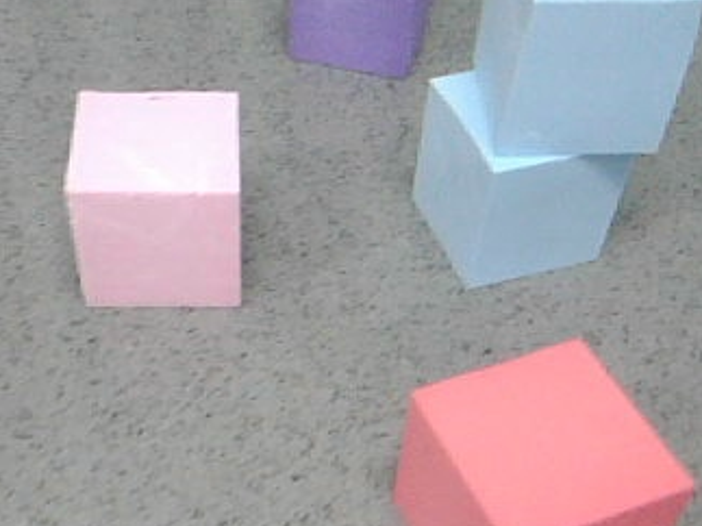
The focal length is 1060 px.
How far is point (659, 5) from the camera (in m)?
0.346
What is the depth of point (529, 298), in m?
0.431
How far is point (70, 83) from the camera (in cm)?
51.6
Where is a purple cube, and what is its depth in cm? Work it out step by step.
Location: (359, 1)
Opposite edges: (290, 13), (427, 13)
Size in the image = 427 − 290 = 137 px
Actual size ≈ 6.5 cm
Distance from the camera = focal length × actual size / size in the image = 1060 × 6.5 / 137 = 50.3 cm
